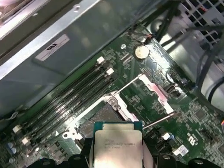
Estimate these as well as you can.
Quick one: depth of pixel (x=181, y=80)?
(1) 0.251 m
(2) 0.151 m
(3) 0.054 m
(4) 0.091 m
(1)
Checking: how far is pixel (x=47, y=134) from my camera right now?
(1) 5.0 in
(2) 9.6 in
(2)
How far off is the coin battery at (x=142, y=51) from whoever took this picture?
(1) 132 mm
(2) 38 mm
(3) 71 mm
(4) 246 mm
(4)
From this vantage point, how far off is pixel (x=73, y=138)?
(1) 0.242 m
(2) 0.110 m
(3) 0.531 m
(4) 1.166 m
(1)
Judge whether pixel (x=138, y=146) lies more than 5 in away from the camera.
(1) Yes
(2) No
(1)
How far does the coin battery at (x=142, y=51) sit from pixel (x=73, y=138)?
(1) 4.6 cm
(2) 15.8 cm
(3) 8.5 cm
(2)
